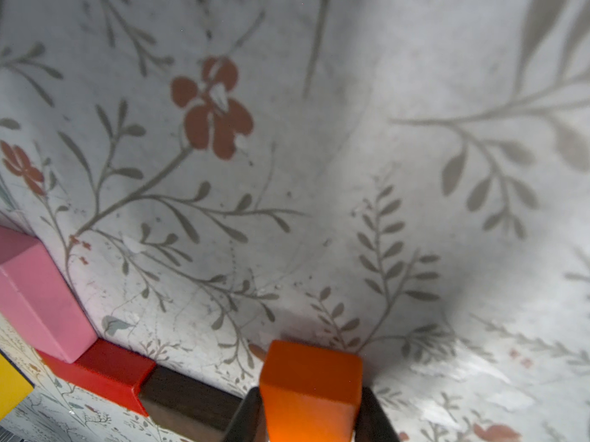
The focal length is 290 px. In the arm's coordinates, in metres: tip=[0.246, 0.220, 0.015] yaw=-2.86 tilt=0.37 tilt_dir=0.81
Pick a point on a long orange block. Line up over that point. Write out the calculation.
Long orange block: at (309, 381)
Going straight down, the gripper lands at: (319, 397)
Error right in the picture ≈ -0.002 m
Error up in the picture ≈ 0.016 m
Picture right, in the arm's axes = (cos(yaw), sin(yaw)) = (cos(-2.86), sin(-2.86)) = (-0.961, -0.278)
Picture up, in the arm's axes = (-sin(yaw), cos(yaw)) = (0.278, -0.961)
Move = error right · picture right + error up · picture up = -0.002 · (-0.961, -0.278) + 0.016 · (0.278, -0.961) = (0.006, -0.015) m
Goal = tip + move = (0.246, 0.220) + (0.006, -0.015) = (0.252, 0.205) m
Distance to move = √(0.006² + (-0.015)²) = 0.016 m
Lined up before the move (within 0.02 m)? 0.016 < 0.02, so yes
